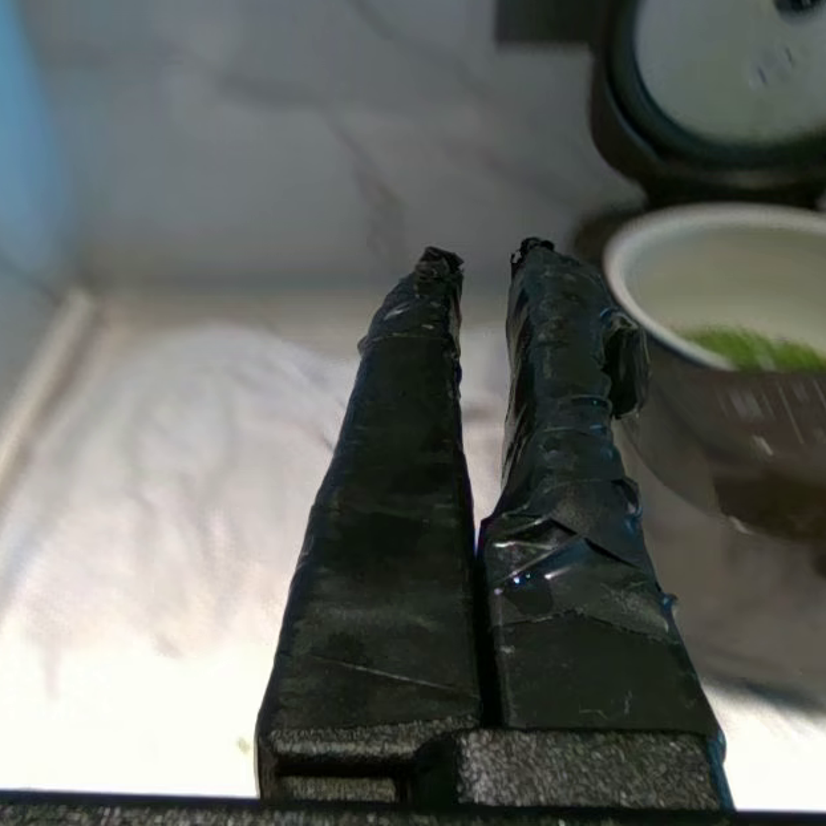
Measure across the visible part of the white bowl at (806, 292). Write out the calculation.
True size ≈ 9.8 cm
Edges: (806, 344), (808, 213)
Size in the image = √((808 − 806)² + (344 − 213)²) = 131 px
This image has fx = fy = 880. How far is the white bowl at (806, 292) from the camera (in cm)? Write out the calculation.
Distance from the camera = focal length × true size / size in the image = 880 × 9.8 / 131 = 65.8 cm
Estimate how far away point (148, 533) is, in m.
0.629
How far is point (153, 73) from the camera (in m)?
0.749
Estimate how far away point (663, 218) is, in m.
0.652
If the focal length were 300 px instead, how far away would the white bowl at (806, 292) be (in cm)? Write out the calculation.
Distance from the camera = focal length × true size / size in the image = 300 × 9.8 / 131 = 22.4 cm
